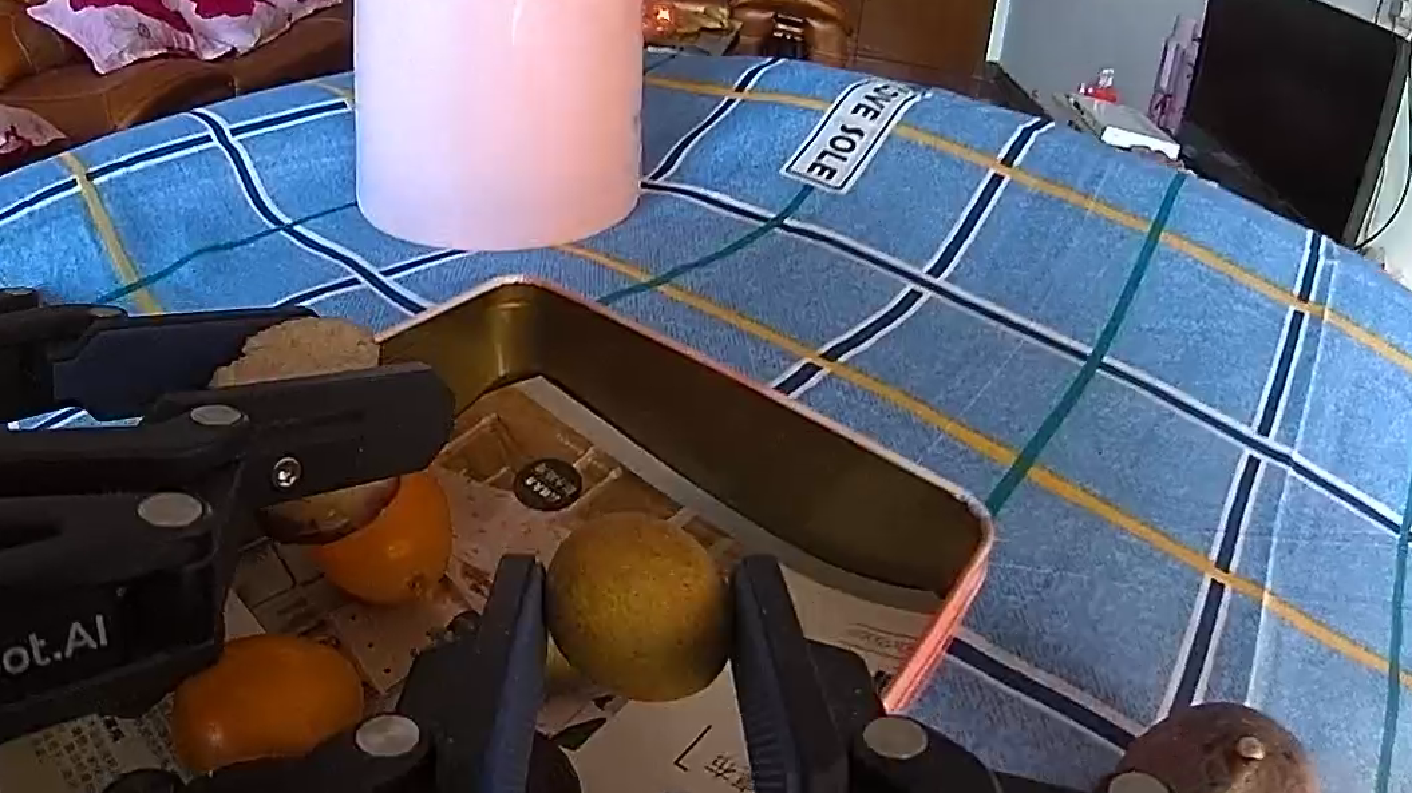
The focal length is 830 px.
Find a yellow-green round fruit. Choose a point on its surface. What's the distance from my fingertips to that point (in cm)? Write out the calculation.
Where the fingertips would meet: at (637, 595), depth ≈ 12.9 cm
Yellow-green round fruit: at (636, 611), depth ≈ 10.7 cm
Ahead = object depth - fingertip depth = 10.7 - 12.9 = -2.2 cm
Right of the fingertips ≈ 0.0 cm
Down from the fingertips ≈ -0.4 cm
Total distance = sqrt(ahead^2 + right^2 + down^2) = sqrt((-2.2)^2 + 0.0^2 + (-0.4)^2) = 2.2 cm
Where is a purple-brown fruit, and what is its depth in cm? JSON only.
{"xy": [1231, 785], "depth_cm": 10.5}
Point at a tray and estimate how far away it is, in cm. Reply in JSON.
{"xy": [756, 444], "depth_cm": 20.2}
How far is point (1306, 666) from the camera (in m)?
0.170
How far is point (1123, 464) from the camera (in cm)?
24.6
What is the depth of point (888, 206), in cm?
35.9
